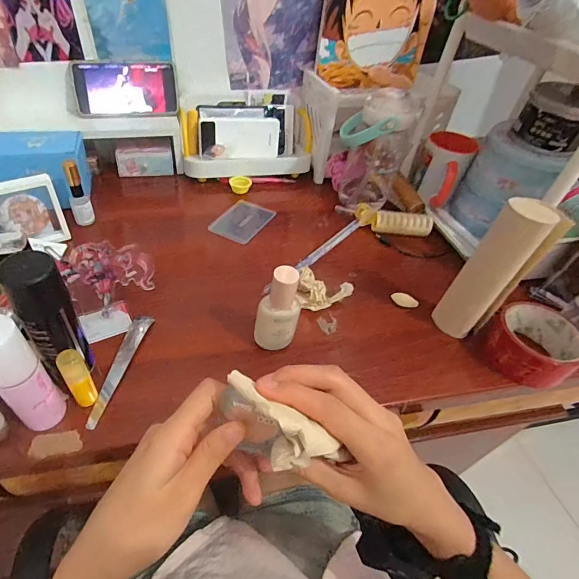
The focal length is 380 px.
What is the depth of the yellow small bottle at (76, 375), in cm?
35.2
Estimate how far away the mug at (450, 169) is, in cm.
63.4
